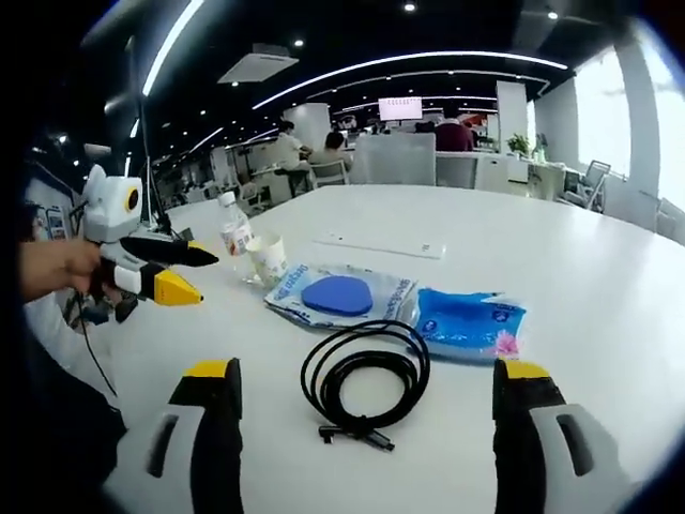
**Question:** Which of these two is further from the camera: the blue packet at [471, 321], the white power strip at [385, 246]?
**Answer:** white power strip

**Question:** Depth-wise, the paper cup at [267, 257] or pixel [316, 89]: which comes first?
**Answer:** paper cup at [267, 257]

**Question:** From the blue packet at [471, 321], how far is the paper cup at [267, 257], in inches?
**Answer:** 12.5

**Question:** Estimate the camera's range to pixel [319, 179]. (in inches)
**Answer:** 105.1

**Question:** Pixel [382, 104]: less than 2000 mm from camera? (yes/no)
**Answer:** No

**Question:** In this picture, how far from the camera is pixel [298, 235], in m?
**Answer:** 0.611

